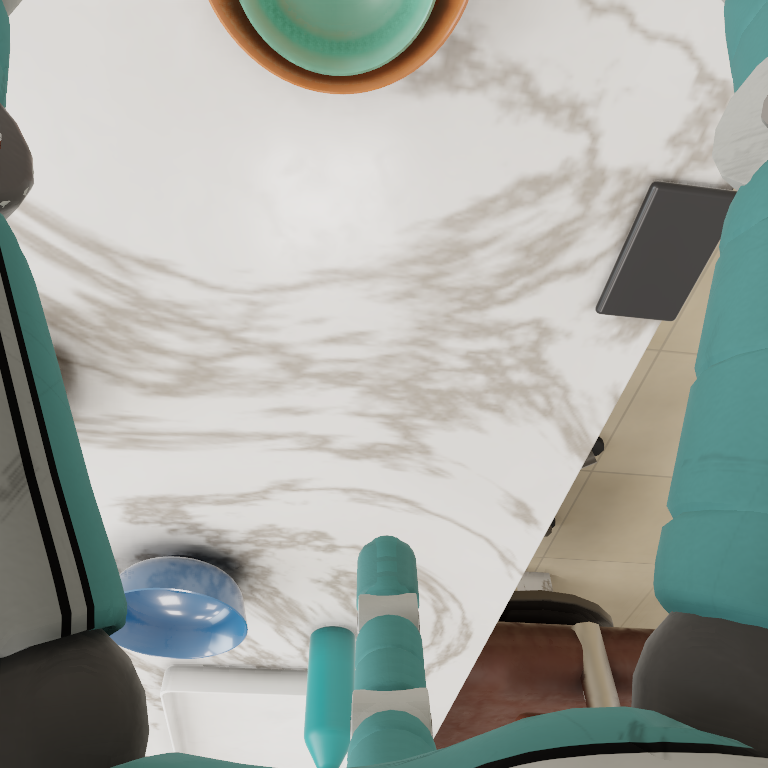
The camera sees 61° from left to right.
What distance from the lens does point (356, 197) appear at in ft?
1.317

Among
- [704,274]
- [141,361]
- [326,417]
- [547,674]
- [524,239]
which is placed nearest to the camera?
[524,239]

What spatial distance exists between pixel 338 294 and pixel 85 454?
279mm

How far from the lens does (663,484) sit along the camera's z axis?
74.31 inches

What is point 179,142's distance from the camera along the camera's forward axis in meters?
0.376

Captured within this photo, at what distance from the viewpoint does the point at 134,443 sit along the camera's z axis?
1.815 ft

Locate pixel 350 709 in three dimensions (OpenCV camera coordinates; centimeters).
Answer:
(-3.7, 36.2, 72.6)

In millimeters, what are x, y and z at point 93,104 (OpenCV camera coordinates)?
(-160, -154, 360)

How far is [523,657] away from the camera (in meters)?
1.168

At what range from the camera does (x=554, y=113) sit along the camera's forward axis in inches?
14.51

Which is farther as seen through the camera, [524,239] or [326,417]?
[326,417]

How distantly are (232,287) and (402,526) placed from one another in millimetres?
312

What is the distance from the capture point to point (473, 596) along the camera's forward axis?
74.5 centimetres

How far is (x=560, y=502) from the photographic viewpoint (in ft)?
2.046

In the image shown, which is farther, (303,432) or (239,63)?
(303,432)

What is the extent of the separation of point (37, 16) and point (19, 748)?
389 mm

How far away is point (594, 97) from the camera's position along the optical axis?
0.363 meters

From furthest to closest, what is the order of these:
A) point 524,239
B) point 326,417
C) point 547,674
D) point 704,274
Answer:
1. point 704,274
2. point 547,674
3. point 326,417
4. point 524,239

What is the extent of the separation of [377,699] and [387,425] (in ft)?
1.302

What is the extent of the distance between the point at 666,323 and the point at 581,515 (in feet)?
2.430

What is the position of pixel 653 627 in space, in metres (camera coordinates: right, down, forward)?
(1.034, 0.934, 2.507)

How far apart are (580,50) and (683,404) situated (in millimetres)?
1486

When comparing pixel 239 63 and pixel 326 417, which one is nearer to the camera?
pixel 239 63
